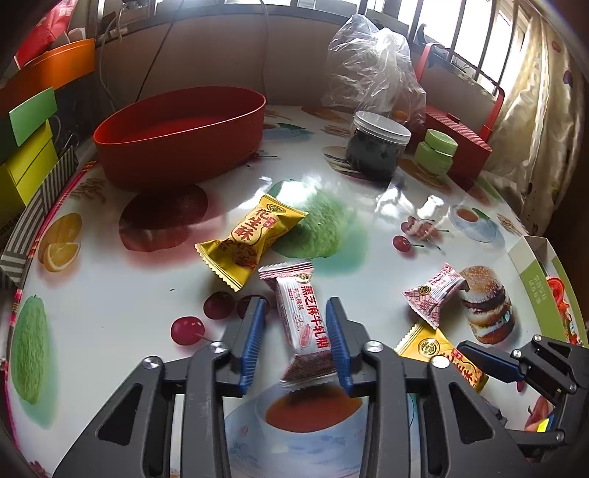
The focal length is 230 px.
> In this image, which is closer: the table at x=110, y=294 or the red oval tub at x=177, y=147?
the table
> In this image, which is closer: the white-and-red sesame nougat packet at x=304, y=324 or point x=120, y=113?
the white-and-red sesame nougat packet at x=304, y=324
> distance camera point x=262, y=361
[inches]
4.4 inches
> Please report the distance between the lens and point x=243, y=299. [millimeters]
133 millimeters
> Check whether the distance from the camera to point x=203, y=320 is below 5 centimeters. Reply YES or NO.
NO
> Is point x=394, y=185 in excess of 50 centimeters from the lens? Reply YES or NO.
NO
